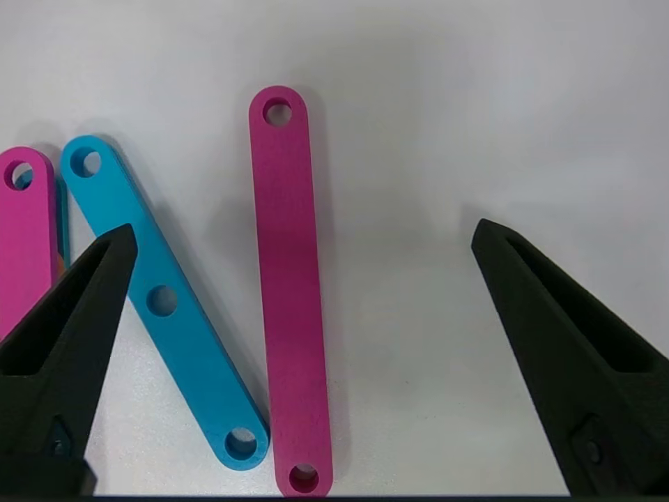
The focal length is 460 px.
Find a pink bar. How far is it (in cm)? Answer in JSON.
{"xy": [280, 143], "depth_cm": 13.9}
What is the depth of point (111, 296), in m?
0.110
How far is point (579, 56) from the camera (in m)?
0.138
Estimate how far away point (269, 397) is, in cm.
14.4
